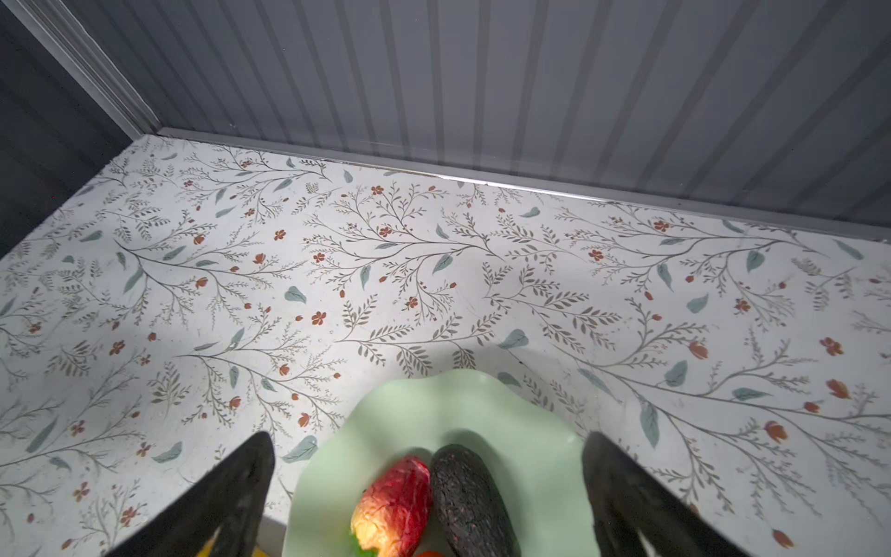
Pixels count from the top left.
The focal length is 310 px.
In image coordinates, the dark avocado located at 468,505 lies on the following side of the gripper: right.
Sliding the dark avocado located at 468,505 over to the pale green fruit bowl located at 413,416 would move it in the image in this vertical direction: up.
In image coordinates, the pale green fruit bowl located at 413,416 lies on the following side of the gripper: left.
